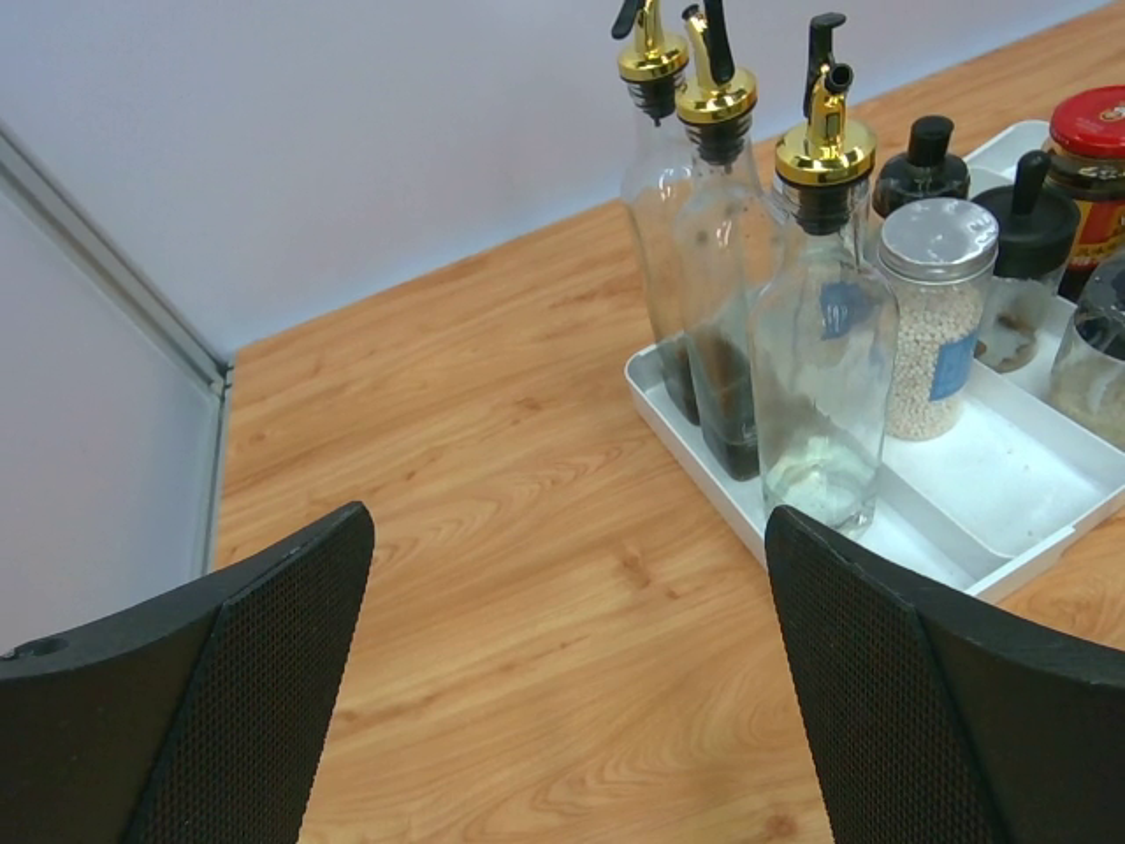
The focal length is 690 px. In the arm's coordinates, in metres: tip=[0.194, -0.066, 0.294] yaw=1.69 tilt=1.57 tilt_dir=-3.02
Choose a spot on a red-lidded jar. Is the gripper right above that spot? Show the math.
Red-lidded jar: pixel (1087, 122)
Going straight down, the gripper lands at: (715, 806)
Gap right in the picture ~ 0.275 m
Gap up in the picture ~ 0.320 m
Picture right, in the arm's axes = (cos(yaw), sin(yaw)) = (cos(1.69), sin(1.69)) = (-0.119, 0.993)
Picture up, in the arm's axes = (-sin(yaw), cos(yaw)) = (-0.993, -0.119)
Move = gap right * picture right + gap up * picture up = 0.275 * (-0.119, 0.993) + 0.320 * (-0.993, -0.119) = (-0.350, 0.235) m
New position = tip + move = (0.194, -0.066) + (-0.350, 0.235) = (-0.156, 0.169) m
Length of the move = sqrt((-0.350)**2 + 0.235**2) = 0.422 m
Lined up (within 0.02 m)? 0.422 >= 0.02, so no
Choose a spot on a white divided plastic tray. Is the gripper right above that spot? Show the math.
White divided plastic tray: pixel (981, 505)
Going straight down, the gripper lands at: (715, 806)
Gap right in the picture ~ 0.182 m
Gap up in the picture ~ 0.154 m
Picture right, in the arm's axes = (cos(yaw), sin(yaw)) = (cos(1.69), sin(1.69)) = (-0.119, 0.993)
Picture up, in the arm's axes = (-sin(yaw), cos(yaw)) = (-0.993, -0.119)
Move = gap right * picture right + gap up * picture up = 0.182 * (-0.119, 0.993) + 0.154 * (-0.993, -0.119) = (-0.175, 0.162) m
New position = tip + move = (0.194, -0.066) + (-0.175, 0.162) = (0.019, 0.096) m
Length of the move = sqrt((-0.175)**2 + 0.162**2) = 0.238 m
Lined up (within 0.02 m)? 0.238 >= 0.02, so no
